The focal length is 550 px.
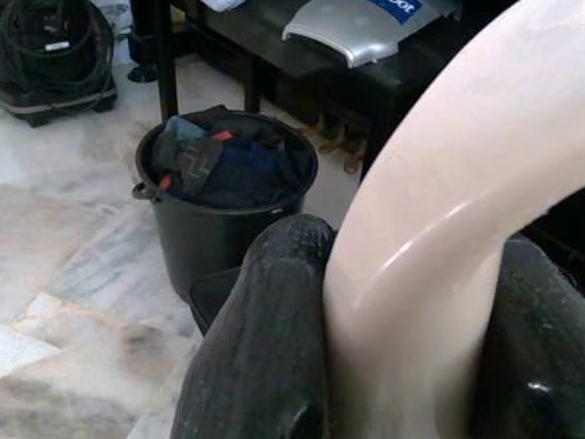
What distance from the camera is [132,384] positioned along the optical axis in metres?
0.89

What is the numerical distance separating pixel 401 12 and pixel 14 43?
92.5 centimetres

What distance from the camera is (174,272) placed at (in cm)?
98.0

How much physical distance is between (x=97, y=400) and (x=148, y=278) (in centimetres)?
26.6

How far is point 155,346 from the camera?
37.32 inches

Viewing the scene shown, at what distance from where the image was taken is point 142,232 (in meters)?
1.16

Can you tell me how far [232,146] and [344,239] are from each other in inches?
33.67

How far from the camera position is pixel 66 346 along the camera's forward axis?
36.86 inches

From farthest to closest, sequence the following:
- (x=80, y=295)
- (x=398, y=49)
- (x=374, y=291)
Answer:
1. (x=80, y=295)
2. (x=398, y=49)
3. (x=374, y=291)

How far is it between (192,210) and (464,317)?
2.520 feet

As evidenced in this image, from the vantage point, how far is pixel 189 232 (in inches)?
33.60

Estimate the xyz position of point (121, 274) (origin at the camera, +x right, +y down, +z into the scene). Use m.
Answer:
(-0.328, 0.105, 1.066)

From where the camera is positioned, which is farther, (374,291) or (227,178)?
(227,178)

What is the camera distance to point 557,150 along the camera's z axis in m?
0.07

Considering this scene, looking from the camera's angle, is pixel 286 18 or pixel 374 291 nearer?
pixel 374 291

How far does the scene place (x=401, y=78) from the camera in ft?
2.48

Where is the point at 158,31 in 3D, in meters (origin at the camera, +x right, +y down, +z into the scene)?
(-0.291, -0.413, 1.219)

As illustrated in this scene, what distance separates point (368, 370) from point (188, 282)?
0.93 m

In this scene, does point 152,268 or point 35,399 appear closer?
point 35,399

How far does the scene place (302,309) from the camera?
65mm

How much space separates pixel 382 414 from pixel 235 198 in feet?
2.61

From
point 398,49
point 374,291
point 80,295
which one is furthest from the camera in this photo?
point 80,295

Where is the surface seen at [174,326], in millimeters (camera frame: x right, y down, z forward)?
(-209, 191, 981)
